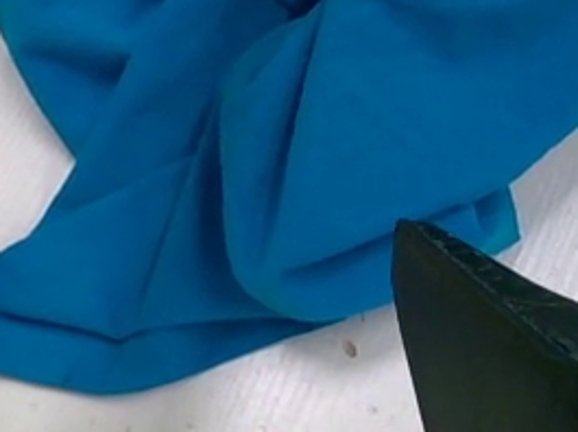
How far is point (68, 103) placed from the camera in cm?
30.7

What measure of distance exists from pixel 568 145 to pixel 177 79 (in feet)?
0.443

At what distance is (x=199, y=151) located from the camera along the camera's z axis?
11.21 inches

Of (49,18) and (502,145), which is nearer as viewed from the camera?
(502,145)

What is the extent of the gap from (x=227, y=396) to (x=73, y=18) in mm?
144

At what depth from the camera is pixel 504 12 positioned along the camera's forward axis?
0.848 feet

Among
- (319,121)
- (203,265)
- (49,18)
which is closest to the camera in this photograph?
(319,121)

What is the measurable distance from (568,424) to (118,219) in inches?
8.94

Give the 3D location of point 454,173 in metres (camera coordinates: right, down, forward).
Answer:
(0.048, -0.013, 0.257)

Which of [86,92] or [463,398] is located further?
[86,92]

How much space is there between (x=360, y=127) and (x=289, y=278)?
0.157ft

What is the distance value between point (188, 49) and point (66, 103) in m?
0.052

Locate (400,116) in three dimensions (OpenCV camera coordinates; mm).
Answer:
(32, -29, 252)

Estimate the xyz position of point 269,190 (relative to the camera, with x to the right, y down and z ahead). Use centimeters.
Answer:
(-0.6, -0.8, 24.9)

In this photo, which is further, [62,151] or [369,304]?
[62,151]

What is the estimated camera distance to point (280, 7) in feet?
0.961

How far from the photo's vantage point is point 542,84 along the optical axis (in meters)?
0.269

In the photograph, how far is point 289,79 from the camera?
24.9 cm

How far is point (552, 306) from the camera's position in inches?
4.15

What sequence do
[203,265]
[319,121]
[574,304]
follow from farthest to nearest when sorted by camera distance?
[203,265] → [319,121] → [574,304]

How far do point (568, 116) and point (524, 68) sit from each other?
21 millimetres

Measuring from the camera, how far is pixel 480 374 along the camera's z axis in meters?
0.109

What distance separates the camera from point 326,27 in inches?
9.76
